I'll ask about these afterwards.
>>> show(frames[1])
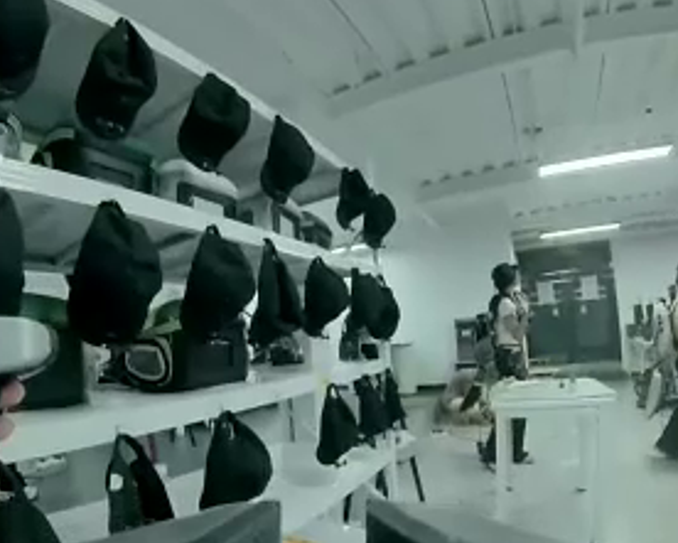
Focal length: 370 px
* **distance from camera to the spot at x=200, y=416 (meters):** 0.70
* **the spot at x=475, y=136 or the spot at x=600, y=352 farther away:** spot at x=600, y=352
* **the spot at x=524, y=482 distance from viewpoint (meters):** 2.18
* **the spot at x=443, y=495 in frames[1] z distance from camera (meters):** 2.17
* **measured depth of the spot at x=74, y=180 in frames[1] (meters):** 0.56
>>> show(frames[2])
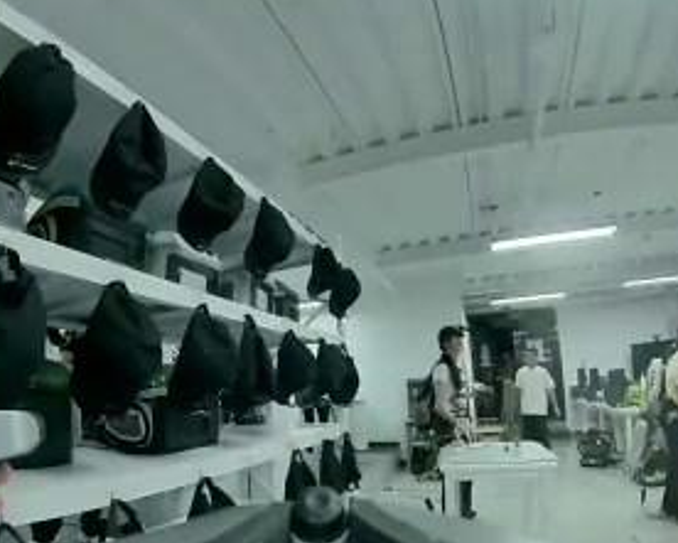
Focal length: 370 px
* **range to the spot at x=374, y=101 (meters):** 2.23
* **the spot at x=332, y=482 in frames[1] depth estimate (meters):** 1.18
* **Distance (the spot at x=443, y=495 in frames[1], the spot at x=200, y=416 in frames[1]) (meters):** 2.14
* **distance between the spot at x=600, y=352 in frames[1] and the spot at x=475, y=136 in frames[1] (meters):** 2.89
